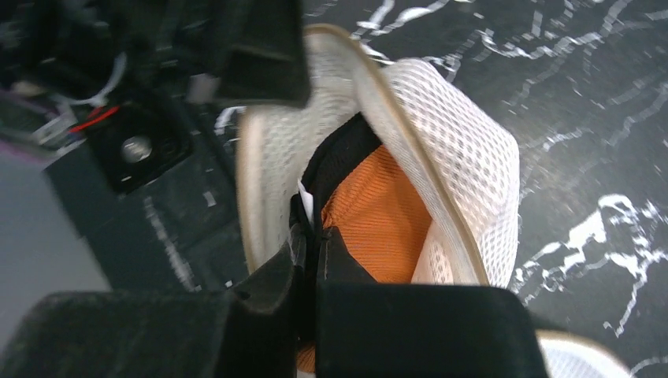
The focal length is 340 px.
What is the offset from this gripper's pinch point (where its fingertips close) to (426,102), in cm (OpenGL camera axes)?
(4.8, 5.7, 0.0)

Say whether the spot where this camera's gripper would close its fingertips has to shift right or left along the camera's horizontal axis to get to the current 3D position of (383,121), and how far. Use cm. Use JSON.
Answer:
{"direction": "right", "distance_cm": 2.8}

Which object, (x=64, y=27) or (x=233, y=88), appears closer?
(x=233, y=88)

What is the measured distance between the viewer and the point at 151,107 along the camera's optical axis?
0.857 ft

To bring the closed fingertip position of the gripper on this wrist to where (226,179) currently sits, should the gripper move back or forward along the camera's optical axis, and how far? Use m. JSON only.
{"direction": "forward", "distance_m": 0.106}

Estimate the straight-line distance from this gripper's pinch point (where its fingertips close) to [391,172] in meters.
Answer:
0.042

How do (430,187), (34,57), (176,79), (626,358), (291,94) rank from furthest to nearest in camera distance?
(626,358) → (34,57) → (291,94) → (430,187) → (176,79)

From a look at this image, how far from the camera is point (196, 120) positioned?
0.259 meters

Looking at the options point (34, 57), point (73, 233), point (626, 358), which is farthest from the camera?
point (73, 233)

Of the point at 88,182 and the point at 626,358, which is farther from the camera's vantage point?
the point at 88,182

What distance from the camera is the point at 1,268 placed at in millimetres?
262

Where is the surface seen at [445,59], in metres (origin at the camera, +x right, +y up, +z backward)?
(0.080, 0.096, -0.246)

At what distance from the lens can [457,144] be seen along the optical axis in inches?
5.76

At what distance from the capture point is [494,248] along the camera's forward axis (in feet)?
0.537

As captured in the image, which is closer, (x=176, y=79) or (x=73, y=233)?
(x=176, y=79)

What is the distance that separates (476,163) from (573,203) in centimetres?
13.1

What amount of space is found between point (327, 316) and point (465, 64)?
10.03 inches

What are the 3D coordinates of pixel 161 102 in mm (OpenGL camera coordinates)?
(-134, 69, -261)

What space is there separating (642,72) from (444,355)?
0.303m

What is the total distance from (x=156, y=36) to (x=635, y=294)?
298mm

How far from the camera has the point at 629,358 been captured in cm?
21.7

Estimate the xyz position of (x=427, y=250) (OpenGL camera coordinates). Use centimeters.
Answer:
(4.2, -2.6, -15.6)

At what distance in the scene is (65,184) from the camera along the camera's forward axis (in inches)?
10.37

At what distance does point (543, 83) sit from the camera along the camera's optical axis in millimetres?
238

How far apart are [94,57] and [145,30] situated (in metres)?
0.176

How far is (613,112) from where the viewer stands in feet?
0.763

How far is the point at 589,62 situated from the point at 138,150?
0.335m
